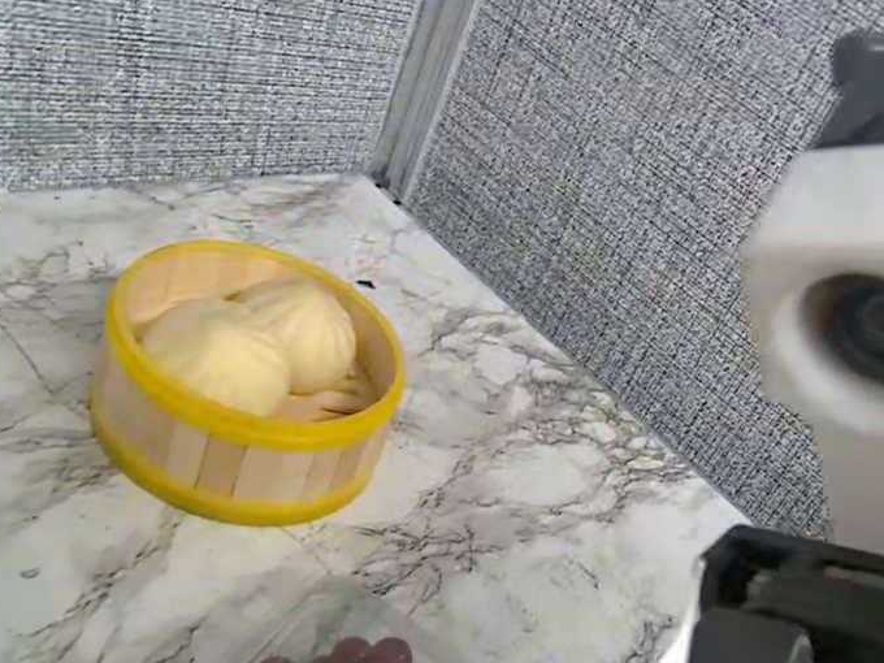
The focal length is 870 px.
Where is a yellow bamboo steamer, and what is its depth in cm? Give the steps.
Position in the image: (241, 467)
Edge pixels: (105, 339), (385, 432)
Apparent span = √((385 − 105)² + (432 − 339)²) = 295 px
Physical span ≈ 14.3 cm
Depth = focal length × physical span ÷ apparent span = 870 × 14.3 ÷ 295 = 42.2 cm
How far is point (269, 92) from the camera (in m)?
0.710
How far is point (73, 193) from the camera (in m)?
0.590
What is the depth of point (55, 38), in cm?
55.5
